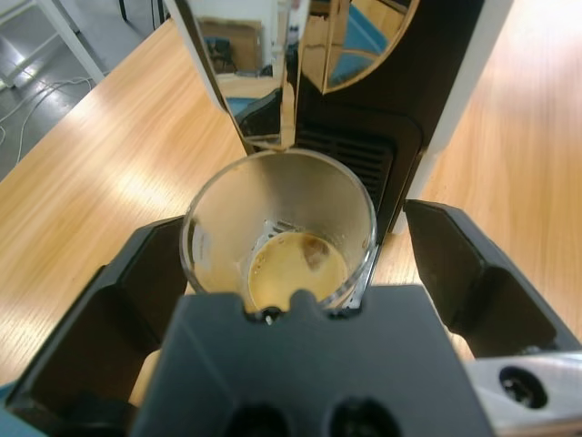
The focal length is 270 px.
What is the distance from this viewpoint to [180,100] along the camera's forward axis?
31.6 cm

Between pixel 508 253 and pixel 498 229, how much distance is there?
0.019 m

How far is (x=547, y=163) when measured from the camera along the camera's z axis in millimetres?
221

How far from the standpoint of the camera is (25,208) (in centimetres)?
26.6

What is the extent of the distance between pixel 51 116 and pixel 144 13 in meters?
1.160

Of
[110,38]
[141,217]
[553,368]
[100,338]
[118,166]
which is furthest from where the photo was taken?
[110,38]

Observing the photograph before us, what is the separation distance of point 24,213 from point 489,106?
1.534ft

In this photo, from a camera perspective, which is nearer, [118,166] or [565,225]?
[565,225]

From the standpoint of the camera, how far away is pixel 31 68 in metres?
1.915

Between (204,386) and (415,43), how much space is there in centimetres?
9.3

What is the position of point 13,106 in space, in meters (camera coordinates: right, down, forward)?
(-1.888, -0.857, 1.715)

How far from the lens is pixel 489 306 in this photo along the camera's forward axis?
77mm

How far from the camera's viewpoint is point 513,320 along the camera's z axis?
0.225ft

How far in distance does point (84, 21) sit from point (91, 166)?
9.811ft

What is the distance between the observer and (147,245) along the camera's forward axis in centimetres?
8.8

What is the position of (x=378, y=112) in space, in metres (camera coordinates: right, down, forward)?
(0.029, -0.043, 0.094)

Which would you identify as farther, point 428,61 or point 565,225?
point 565,225

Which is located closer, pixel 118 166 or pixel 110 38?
pixel 118 166

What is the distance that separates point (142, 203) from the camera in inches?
9.91

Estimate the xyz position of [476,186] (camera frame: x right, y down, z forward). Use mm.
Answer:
(146, -41, 220)

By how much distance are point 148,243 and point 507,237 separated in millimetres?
231

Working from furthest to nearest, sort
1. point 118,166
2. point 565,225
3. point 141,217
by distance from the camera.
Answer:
point 118,166, point 141,217, point 565,225

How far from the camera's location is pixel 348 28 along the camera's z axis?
65 millimetres
